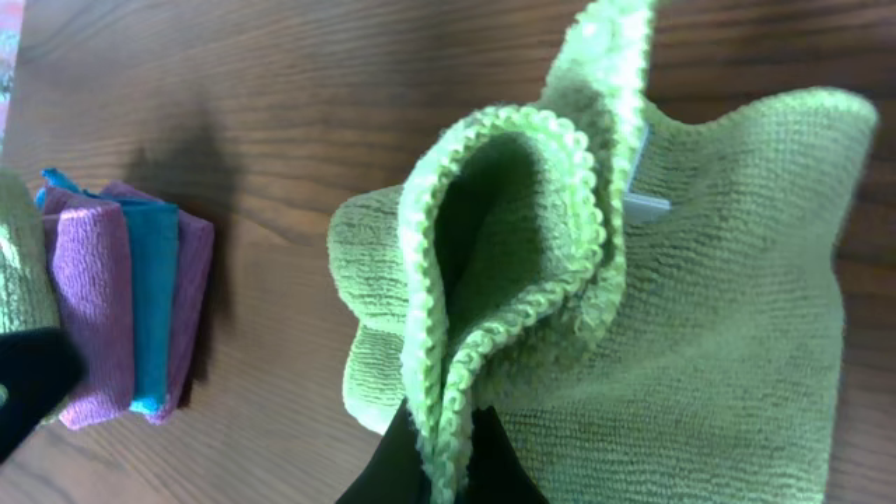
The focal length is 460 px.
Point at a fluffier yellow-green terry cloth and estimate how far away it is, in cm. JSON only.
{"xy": [641, 336], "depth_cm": 13.8}
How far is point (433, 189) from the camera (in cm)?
8.5
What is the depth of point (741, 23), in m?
0.149
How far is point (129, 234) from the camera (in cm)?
25.8
